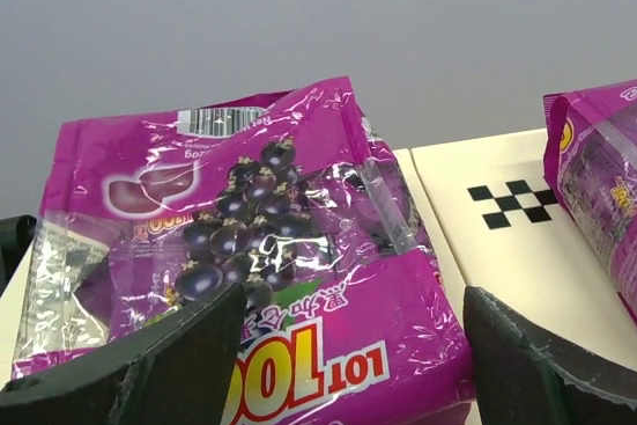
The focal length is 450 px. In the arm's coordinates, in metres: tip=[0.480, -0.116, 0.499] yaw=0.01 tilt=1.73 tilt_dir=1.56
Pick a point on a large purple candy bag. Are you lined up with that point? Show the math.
Large purple candy bag: pixel (288, 287)
Going straight down, the gripper lands at: (352, 296)
Gap right in the image: about -0.020 m
Gap up in the image: about 0.000 m
Image right, in the arm's axes = (cos(yaw), sin(yaw)) = (cos(0.01), sin(0.01)) = (1.000, 0.010)
Image up, in the arm's axes = (-sin(yaw), cos(yaw)) = (-0.010, 1.000)
Move = gap right * image right + gap up * image up = -0.020 * (1.000, 0.010) + 0.000 * (-0.010, 1.000) = (-0.020, 0.000) m
Goal = tip + move = (0.480, -0.116) + (-0.020, 0.000) = (0.460, -0.116) m
Length of the move = sqrt((-0.020)^2 + 0.000^2) = 0.02000 m
Lined up (within 0.02 m)? 0.02000 >= 0.02, so no
